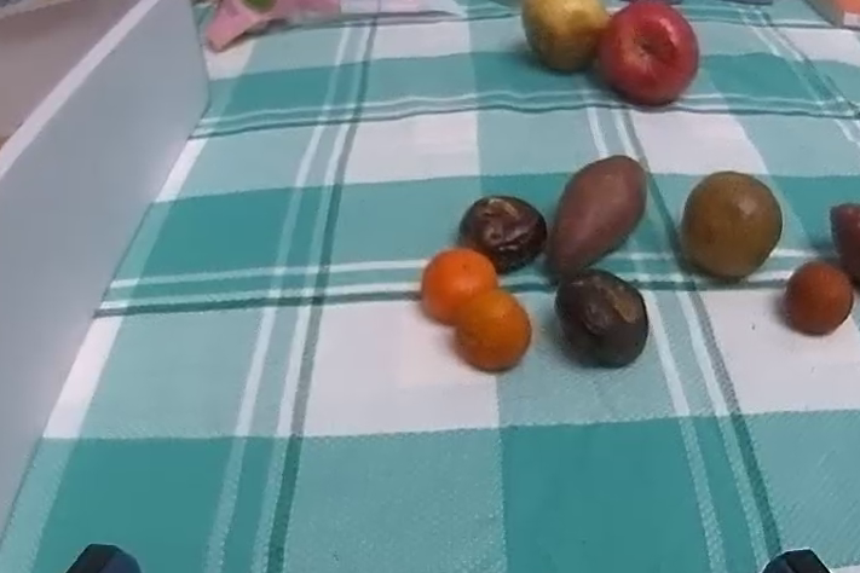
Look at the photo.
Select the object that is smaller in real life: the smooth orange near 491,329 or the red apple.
smooth orange

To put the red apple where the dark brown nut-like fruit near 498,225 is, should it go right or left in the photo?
left

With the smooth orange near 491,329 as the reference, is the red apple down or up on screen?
up

